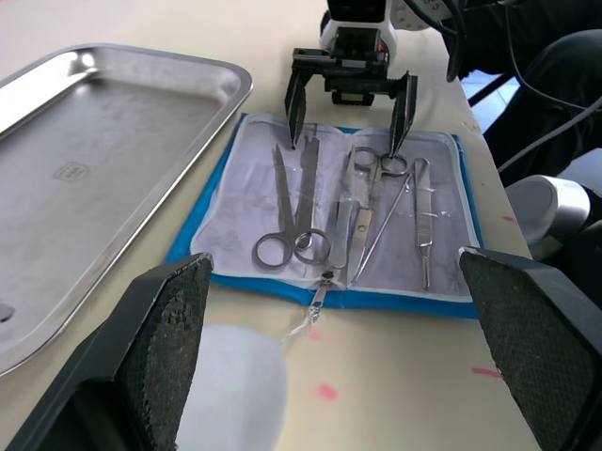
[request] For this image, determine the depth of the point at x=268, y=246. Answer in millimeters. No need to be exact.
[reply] about 221 millimetres
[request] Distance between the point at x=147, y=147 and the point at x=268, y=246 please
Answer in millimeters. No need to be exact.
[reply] about 146 millimetres
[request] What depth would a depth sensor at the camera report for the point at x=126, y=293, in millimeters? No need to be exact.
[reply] about 70 millimetres
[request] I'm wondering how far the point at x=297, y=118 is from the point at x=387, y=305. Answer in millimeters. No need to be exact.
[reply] about 161 millimetres
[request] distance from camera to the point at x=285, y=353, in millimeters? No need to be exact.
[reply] about 184 millimetres
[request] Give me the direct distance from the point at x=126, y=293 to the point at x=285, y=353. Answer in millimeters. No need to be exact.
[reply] about 128 millimetres
